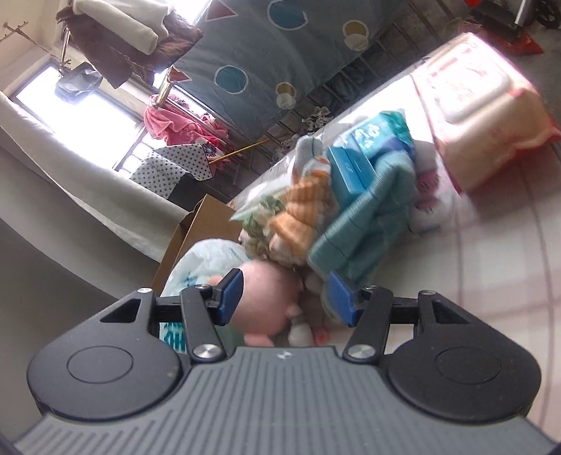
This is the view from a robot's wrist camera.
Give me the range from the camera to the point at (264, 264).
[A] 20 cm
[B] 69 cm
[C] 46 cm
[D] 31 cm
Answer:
[D] 31 cm
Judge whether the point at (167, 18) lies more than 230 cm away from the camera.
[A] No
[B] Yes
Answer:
[A] No
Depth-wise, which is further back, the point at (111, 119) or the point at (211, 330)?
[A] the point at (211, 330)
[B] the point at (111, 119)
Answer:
[B] the point at (111, 119)
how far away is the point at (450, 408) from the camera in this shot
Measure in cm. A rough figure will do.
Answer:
3 cm
